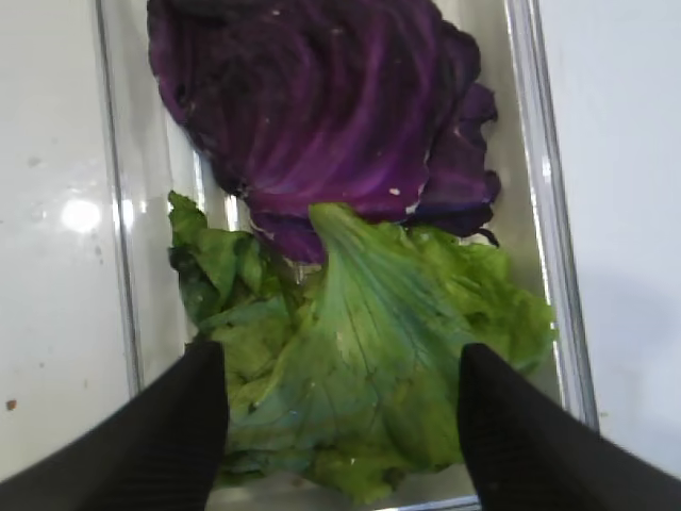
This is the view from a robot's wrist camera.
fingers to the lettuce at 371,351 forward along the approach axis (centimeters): 4.8
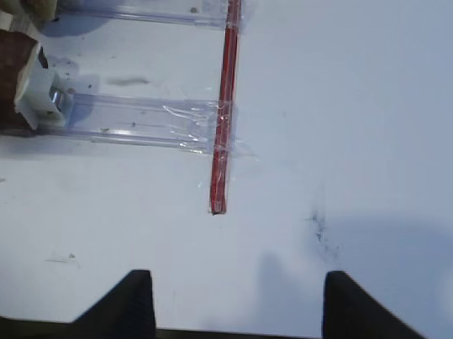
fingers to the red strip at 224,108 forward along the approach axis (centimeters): 21.2
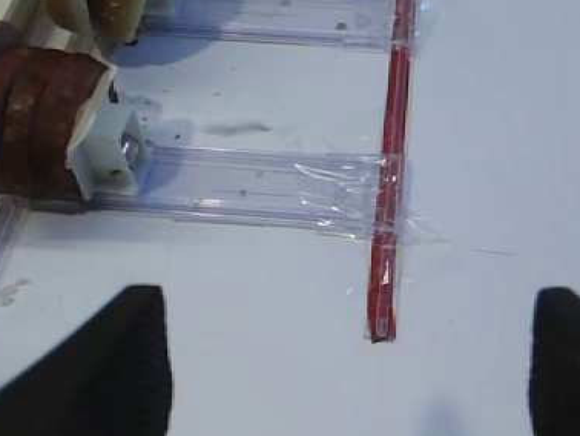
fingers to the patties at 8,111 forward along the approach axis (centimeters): 17.9
